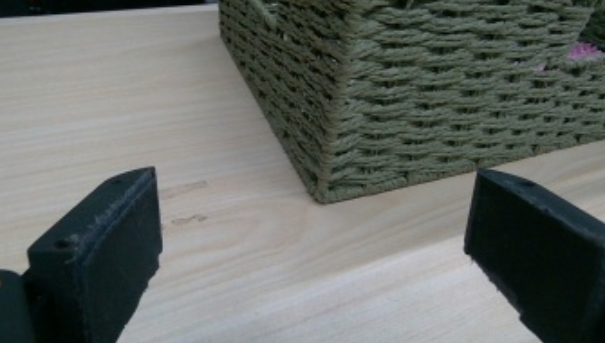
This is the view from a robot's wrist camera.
Query: Pixel column 0, row 64 vs pixel column 425, row 65: how much deeper into the scene is the first, in inches?
Result: around 4.7 inches
Query: Pixel column 38, row 22 vs pixel column 492, row 185: how much deeper into the scene is the first, in inches?
Result: around 11.3 inches
Query: Pixel column 419, row 35 vs pixel column 130, row 269: how much deeper into the scene is the first, in inches?
Result: around 4.2 inches
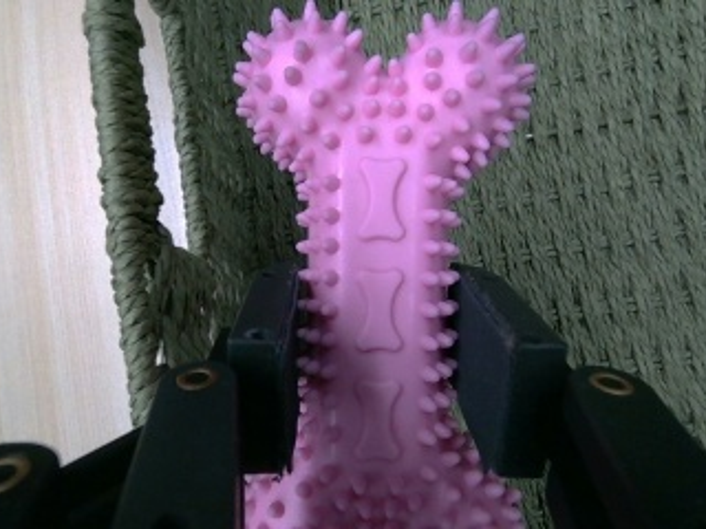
Query: Pixel column 629, row 179 vs pixel column 501, row 115: how much deeper into the scene is the first, in inches?
Result: around 5.1 inches
Query: Pixel column 5, row 355 vs pixel column 142, row 146: how much deeper into the scene is the first, in inches?
Result: around 4.6 inches
Query: Pixel column 9, row 331 vs pixel column 471, row 378: how much deeper into the scene is the first, in inches?
Result: around 5.7 inches
